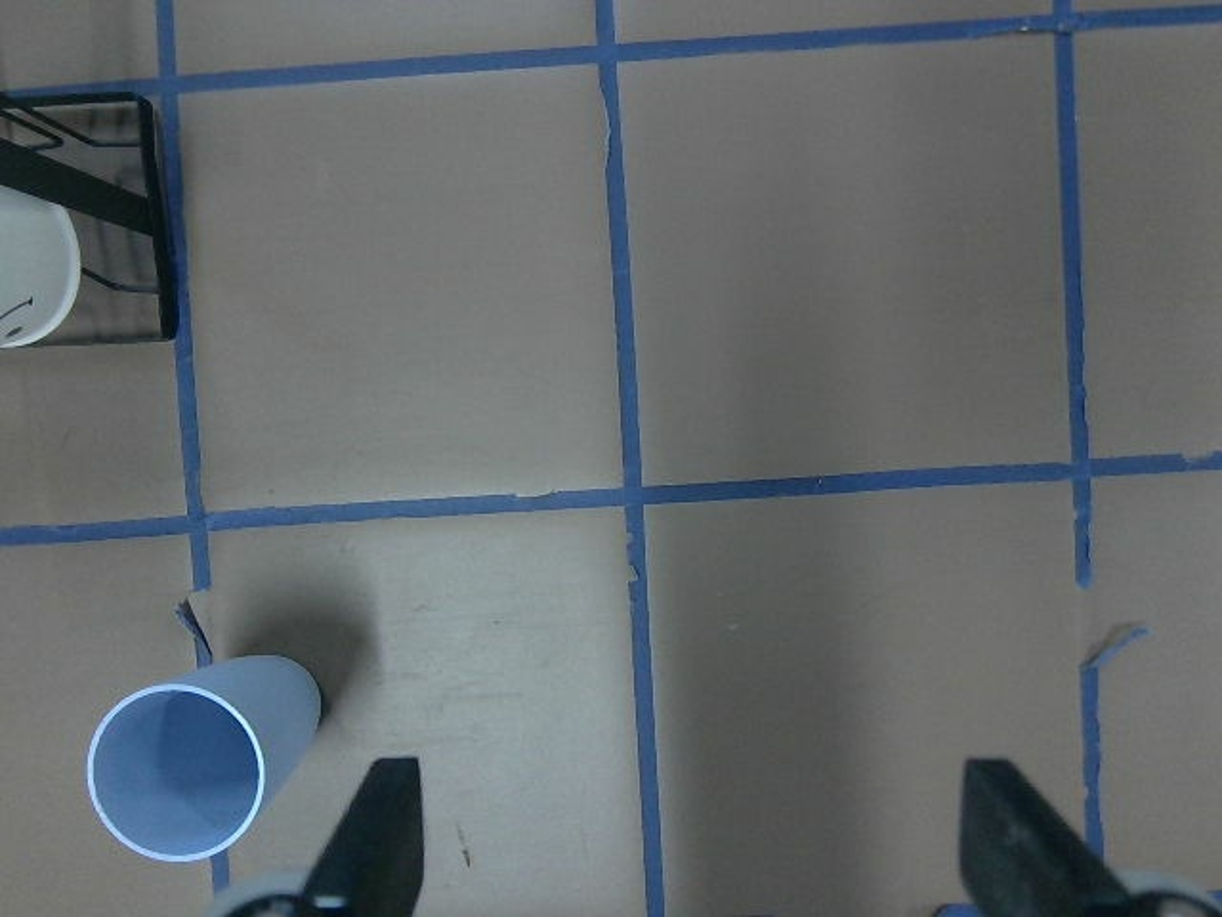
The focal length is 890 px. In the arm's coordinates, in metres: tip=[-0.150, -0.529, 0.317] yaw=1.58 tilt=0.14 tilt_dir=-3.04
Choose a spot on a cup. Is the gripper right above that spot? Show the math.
Cup: at (193, 753)
Where the gripper would land: (653, 580)
Error right in the picture ≈ -0.241 m
Error up in the picture ≈ -0.082 m
Picture right, in the arm's axes = (cos(yaw), sin(yaw)) = (cos(1.58), sin(1.58)) = (-0.009, 1.000)
Picture up, in the arm's axes = (-sin(yaw), cos(yaw)) = (-1.000, -0.009)
Move = error right × picture right + error up × picture up = -0.241 × (-0.009, 1.000) + (-0.082) × (-1.000, -0.009) = (0.084, -0.240) m
New position = tip + move = (-0.150, -0.529) + (0.084, -0.240) = (-0.066, -0.769) m
Distance to move = √(0.084² + (-0.240)²) = 0.254 m
Lined up (within 0.02 m)? 0.254 ≥ 0.02, so no
